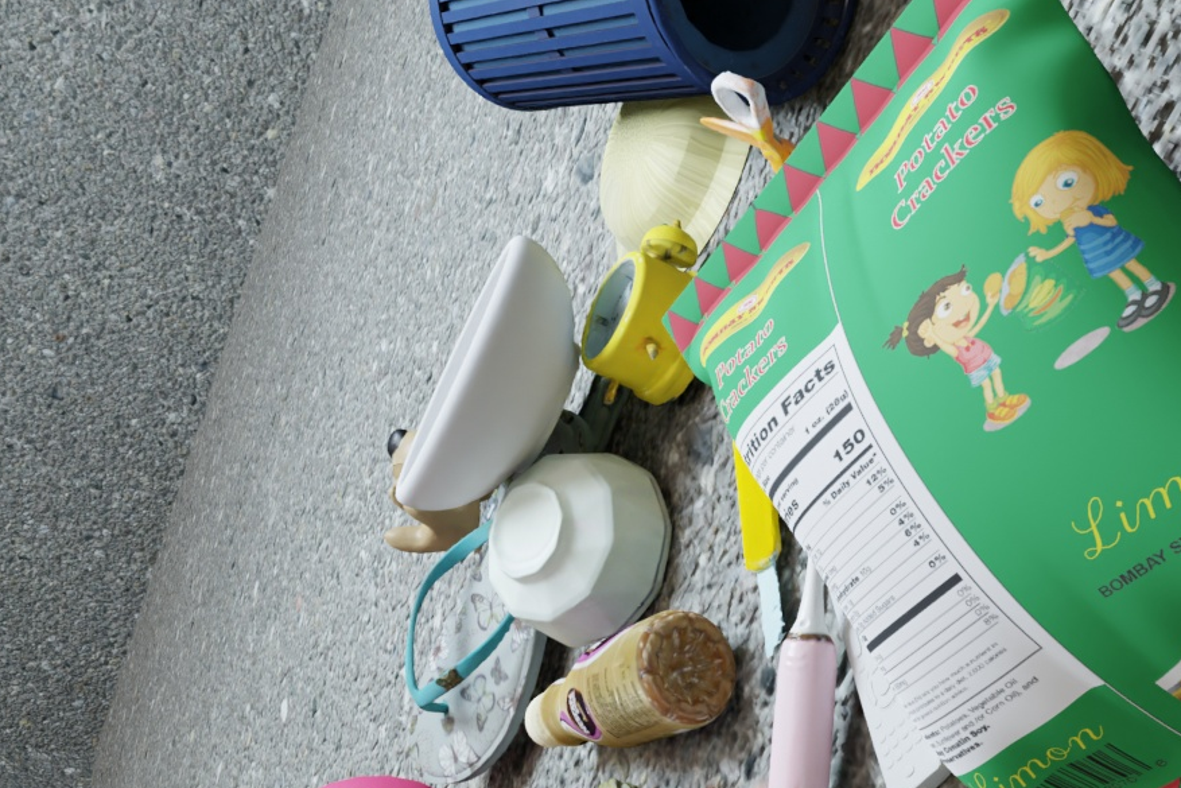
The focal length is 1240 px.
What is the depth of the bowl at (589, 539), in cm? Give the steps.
Edges: (578, 453), (578, 647)
Real size ≈ 11.2 cm
Apparent size = 647 - 453 = 194 px
Distance from the camera = focal length * real size / apparent size = 1240 * 11.2 / 194 = 71.6 cm
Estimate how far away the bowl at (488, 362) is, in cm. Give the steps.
Edges: (549, 253), (420, 510)
Real size ≈ 17.5 cm
Apparent size = sqrt((549 - 420)^2 + (510 - 253)^2) = 288 px
Distance from the camera = focal length * real size / apparent size = 1240 * 17.5 / 288 = 75.3 cm
